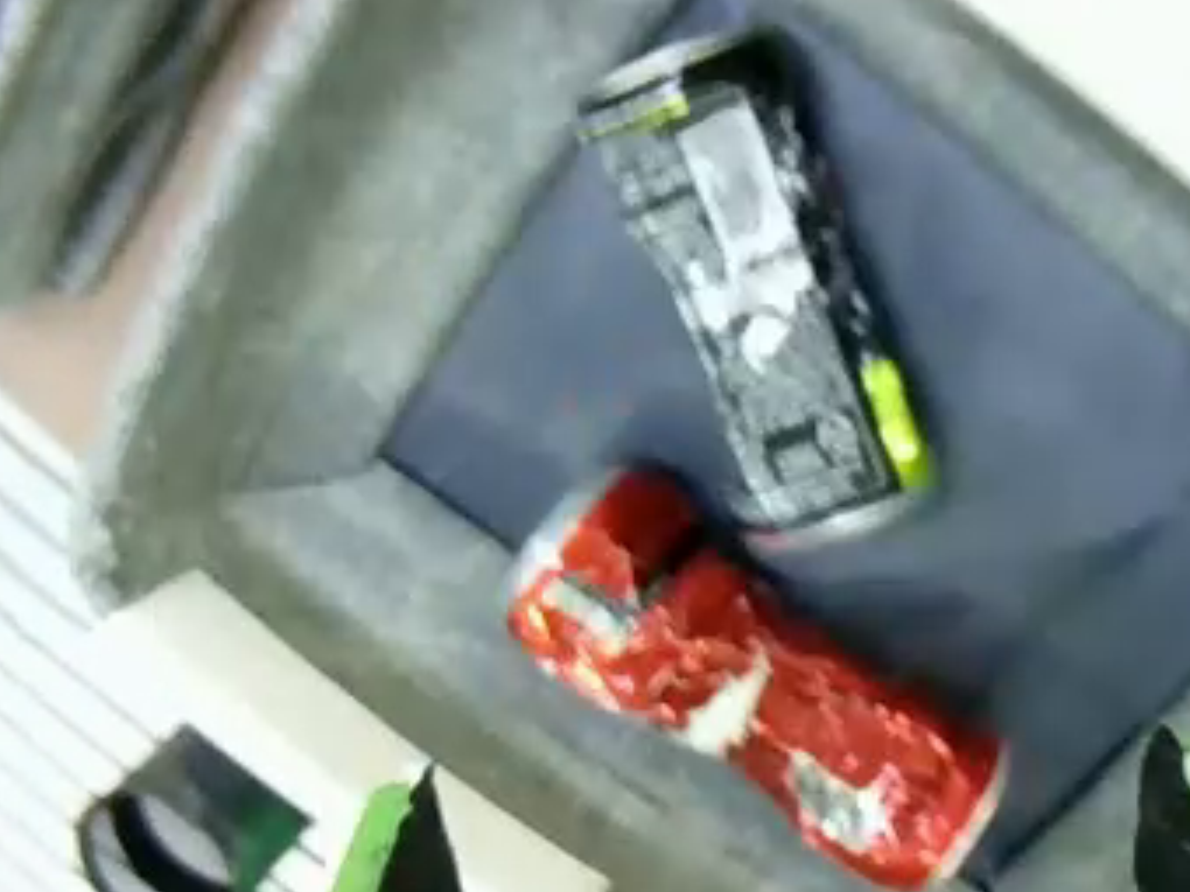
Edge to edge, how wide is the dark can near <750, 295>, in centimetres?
4.1 cm
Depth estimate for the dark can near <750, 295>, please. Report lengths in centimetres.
27.7 cm
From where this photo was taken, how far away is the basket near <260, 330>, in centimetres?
29.7 cm
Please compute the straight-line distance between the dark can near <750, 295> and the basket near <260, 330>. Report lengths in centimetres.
12.2 cm
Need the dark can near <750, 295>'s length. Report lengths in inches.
4.5 in
